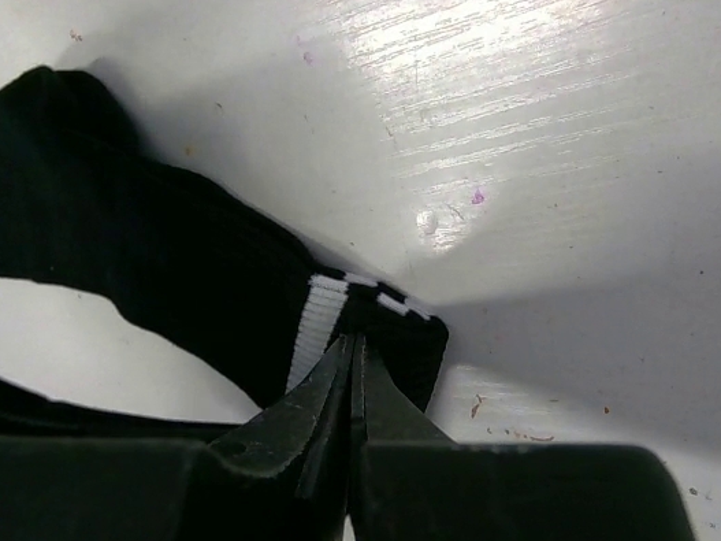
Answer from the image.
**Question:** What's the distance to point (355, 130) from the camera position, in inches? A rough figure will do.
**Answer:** about 5 in

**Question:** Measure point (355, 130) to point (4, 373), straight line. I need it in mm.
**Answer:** about 357 mm

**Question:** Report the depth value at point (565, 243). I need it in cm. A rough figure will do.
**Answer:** about 12 cm

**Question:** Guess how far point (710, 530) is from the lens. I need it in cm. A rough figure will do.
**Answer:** about 12 cm

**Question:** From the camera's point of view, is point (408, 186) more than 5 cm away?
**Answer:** yes

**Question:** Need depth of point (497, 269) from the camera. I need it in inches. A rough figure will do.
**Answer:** about 5 in

